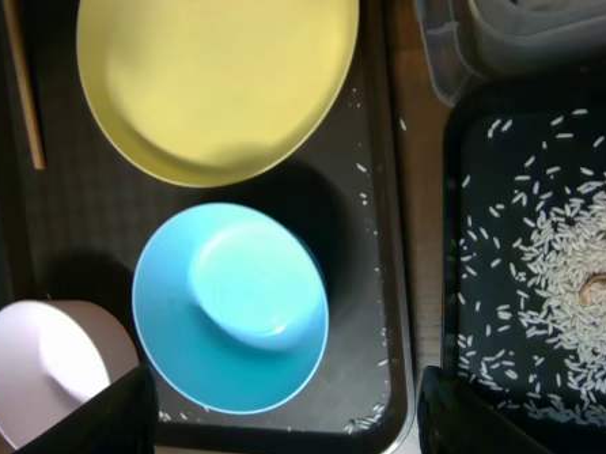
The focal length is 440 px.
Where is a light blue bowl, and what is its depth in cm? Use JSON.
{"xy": [233, 306], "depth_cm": 29.2}
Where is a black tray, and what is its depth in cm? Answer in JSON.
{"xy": [491, 190], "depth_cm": 23.7}
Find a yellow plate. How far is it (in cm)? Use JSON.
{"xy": [214, 75], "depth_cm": 27.6}
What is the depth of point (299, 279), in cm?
27.3
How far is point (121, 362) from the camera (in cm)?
29.6
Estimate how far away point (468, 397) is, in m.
0.078
